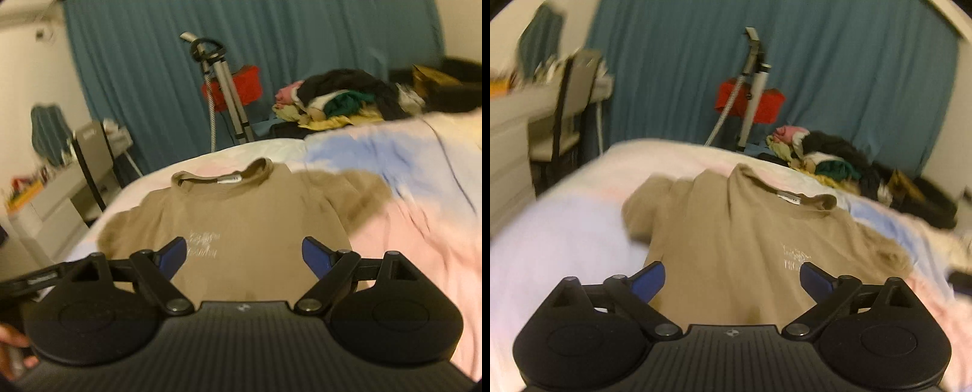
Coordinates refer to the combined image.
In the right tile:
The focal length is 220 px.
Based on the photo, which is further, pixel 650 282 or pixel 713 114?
pixel 713 114

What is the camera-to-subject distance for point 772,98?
996mm

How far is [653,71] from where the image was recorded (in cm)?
130.5

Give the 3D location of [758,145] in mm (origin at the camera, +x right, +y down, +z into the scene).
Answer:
(162, -368, 1317)

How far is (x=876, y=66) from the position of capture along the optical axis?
1.08m

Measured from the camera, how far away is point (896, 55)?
98.8cm

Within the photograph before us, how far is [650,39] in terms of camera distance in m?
1.19

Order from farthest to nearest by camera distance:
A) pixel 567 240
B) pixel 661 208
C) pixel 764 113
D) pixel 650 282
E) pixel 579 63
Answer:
pixel 764 113, pixel 579 63, pixel 661 208, pixel 567 240, pixel 650 282

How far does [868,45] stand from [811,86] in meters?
0.56

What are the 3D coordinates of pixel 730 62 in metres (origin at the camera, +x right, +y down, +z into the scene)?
(-0.009, -0.927, 1.244)

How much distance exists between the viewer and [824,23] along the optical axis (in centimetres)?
100.8

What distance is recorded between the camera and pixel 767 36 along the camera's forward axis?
1.13 m

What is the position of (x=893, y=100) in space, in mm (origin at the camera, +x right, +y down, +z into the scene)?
(1149, -753, 1165)

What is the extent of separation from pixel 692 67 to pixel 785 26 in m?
0.67

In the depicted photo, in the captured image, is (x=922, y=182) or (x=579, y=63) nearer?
(x=579, y=63)

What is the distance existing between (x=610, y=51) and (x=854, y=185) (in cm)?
191.5

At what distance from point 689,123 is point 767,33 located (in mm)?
824

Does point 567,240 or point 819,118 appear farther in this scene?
point 819,118

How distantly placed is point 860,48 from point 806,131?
0.78 metres

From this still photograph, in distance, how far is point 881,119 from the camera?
125.7 centimetres

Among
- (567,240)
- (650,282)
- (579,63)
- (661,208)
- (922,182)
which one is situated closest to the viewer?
(650,282)

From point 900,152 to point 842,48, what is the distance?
0.89 metres

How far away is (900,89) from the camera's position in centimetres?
110.5
